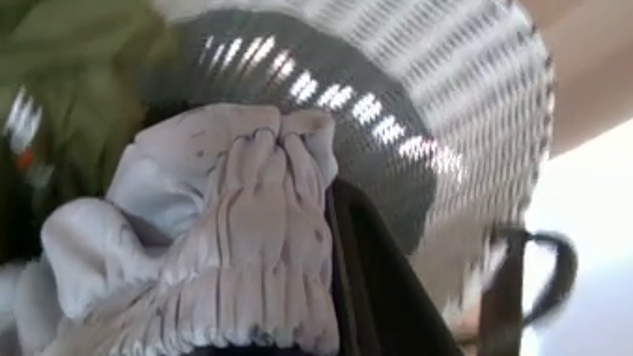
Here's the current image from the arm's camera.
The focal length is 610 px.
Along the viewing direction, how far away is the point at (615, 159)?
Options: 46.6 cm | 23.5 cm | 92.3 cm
92.3 cm

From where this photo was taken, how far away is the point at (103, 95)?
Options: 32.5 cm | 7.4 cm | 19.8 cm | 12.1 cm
32.5 cm

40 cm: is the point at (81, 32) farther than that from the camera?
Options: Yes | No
No

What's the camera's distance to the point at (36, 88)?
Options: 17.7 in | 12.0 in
12.0 in

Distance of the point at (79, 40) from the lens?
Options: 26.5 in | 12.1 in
12.1 in

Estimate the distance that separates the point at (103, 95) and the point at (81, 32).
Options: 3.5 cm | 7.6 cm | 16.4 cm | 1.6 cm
3.5 cm

